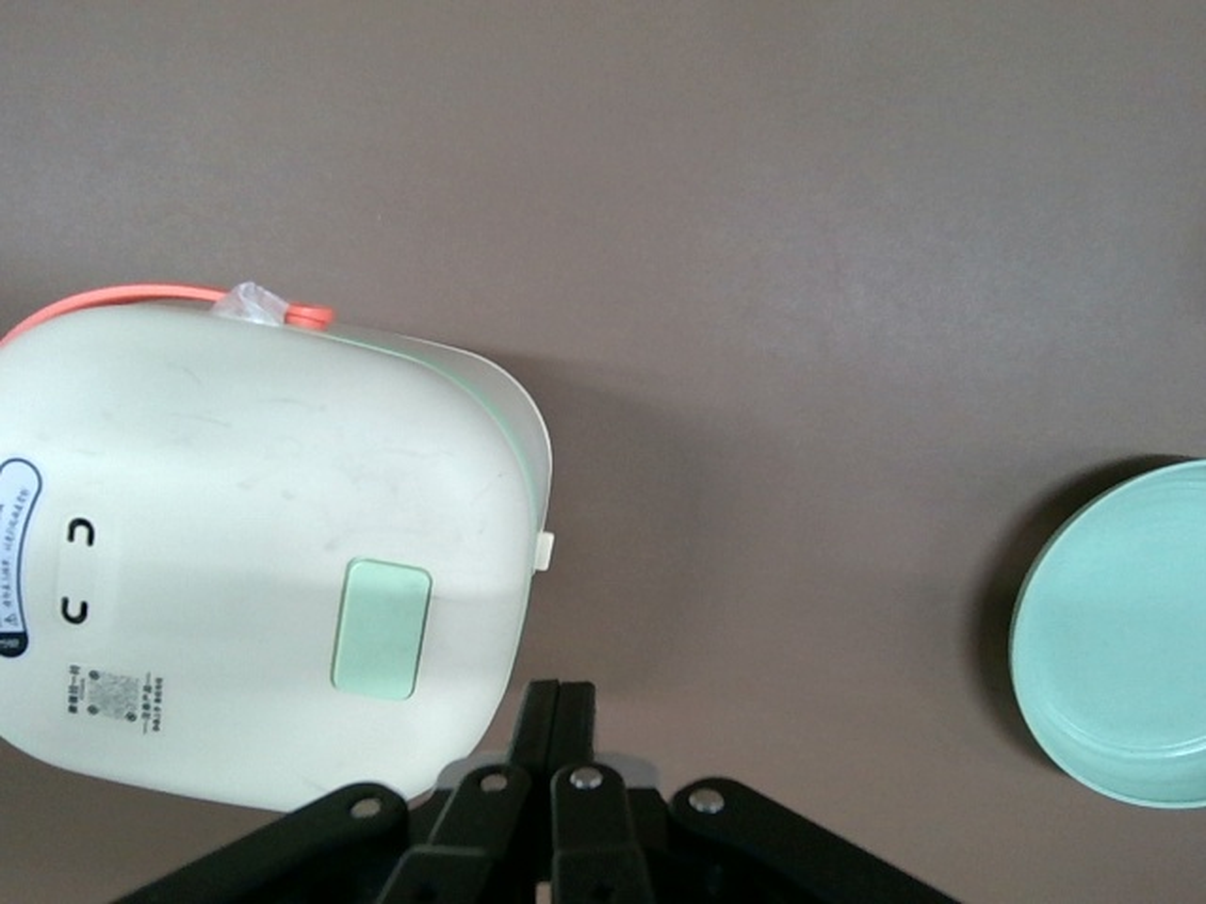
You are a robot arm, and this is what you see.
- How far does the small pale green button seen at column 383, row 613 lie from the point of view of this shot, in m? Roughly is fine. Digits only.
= 0.22
